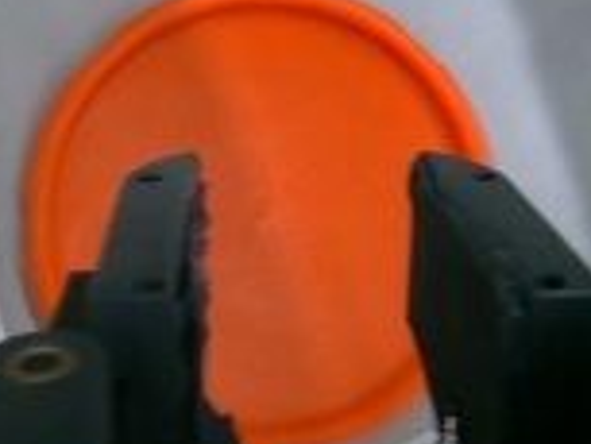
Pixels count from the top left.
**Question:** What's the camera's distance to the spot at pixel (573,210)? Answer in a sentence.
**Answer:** It's roughly 32.6 cm from the lens.

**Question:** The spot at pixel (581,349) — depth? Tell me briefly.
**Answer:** 7.3 cm or so.

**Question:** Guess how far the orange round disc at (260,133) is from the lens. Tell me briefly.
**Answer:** Looks like 28.2 cm.

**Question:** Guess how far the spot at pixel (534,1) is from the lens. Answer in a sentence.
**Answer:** It's roughly 31.9 cm from the lens.

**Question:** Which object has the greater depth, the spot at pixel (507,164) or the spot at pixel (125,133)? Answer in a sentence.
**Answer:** The spot at pixel (507,164), it's more distant.

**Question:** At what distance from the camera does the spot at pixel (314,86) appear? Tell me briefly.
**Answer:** Approximately 28.6 cm.

